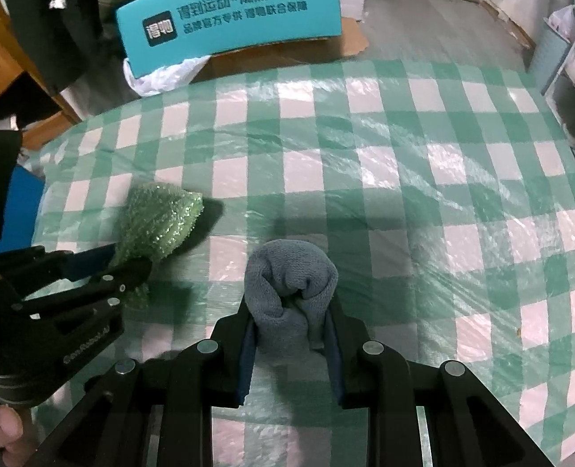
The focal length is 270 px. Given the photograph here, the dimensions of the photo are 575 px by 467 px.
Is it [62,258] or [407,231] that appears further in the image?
[407,231]

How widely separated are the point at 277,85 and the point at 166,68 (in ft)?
0.851

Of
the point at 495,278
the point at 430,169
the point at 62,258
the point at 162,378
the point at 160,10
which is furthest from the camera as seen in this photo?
the point at 160,10

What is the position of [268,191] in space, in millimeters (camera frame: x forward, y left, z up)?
(209, 14, 33)

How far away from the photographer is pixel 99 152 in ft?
0.782

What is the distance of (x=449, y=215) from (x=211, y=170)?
0.194 metres

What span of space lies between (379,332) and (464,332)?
0.207 feet

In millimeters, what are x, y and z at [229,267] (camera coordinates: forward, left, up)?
(197, 42, -25)

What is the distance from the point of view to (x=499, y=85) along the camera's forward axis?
18.5 cm

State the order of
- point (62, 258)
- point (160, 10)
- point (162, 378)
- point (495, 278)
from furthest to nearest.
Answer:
point (160, 10) → point (495, 278) → point (62, 258) → point (162, 378)

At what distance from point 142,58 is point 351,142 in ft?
1.218

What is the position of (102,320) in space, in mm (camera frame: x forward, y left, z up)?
(97, 82, -39)

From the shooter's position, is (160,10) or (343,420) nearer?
(343,420)

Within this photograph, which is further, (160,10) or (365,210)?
(160,10)

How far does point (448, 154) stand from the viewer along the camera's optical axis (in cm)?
18.9

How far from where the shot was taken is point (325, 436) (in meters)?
0.143

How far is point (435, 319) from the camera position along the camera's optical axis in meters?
0.161

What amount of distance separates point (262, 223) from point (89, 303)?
5.18 inches

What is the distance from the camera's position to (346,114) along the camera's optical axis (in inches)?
8.26

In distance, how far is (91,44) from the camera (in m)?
0.329

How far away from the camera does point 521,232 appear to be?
0.160 m

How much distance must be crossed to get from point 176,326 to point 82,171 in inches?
8.01

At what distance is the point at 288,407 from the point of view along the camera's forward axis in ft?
0.511
